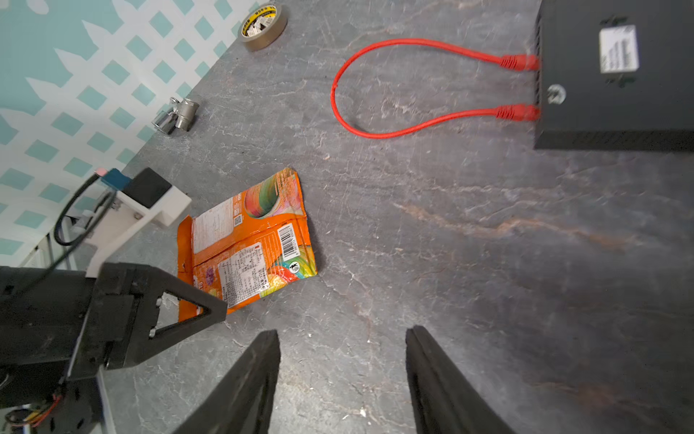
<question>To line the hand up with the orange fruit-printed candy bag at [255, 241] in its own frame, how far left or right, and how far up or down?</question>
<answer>10.0 cm left and 6.5 cm down.</answer>
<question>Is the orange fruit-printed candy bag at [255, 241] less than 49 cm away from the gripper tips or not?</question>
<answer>Yes.</answer>
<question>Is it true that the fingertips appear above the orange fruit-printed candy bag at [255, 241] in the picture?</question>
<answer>No.</answer>
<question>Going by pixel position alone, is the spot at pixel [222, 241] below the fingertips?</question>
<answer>No.</answer>
